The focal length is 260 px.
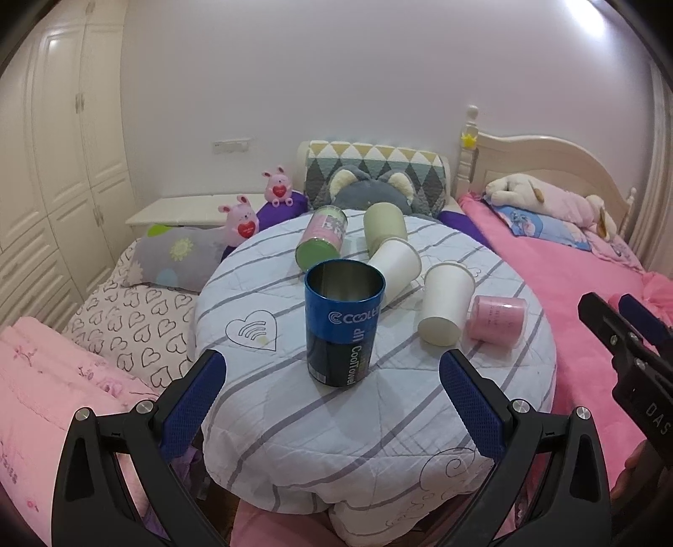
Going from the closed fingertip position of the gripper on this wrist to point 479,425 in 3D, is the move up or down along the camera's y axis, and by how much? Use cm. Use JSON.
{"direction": "down", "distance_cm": 1.7}

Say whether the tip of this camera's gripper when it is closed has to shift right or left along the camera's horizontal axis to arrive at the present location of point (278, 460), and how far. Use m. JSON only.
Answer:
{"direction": "left", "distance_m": 0.047}

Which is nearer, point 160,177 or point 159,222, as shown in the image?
point 159,222

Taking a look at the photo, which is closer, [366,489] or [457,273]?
[366,489]

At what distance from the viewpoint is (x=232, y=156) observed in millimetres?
1320

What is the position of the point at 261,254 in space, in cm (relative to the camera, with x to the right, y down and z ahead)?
(-12.0, -3.8, 44.0)

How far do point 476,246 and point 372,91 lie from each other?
99.8 cm

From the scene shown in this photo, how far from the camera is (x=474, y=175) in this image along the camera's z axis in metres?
1.17

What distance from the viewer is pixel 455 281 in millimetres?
291

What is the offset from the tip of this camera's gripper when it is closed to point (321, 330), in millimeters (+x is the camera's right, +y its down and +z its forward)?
(-7, 8, 76)

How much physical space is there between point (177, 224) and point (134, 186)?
2.831 feet

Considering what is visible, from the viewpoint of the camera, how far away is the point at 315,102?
1.10m

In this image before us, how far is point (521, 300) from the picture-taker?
0.26 m

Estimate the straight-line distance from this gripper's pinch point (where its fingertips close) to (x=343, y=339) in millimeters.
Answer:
75

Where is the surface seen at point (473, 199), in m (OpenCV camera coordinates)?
(0.759, -0.410, 1.189)

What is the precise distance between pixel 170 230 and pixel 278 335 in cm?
112.4

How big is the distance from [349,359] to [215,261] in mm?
926

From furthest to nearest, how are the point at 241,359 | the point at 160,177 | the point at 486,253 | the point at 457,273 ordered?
the point at 160,177
the point at 486,253
the point at 457,273
the point at 241,359

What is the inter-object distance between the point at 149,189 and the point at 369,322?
197.3 cm

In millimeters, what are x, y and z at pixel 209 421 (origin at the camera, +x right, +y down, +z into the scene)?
(-129, 155, 223)

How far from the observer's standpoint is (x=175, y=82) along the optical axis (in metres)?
1.03

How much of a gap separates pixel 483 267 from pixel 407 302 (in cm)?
20.1

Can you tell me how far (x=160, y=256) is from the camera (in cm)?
100.6

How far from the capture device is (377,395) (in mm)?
235

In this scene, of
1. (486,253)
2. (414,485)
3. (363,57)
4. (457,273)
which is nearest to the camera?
(414,485)

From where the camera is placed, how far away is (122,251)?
148.7 cm

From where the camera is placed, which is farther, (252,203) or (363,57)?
(252,203)
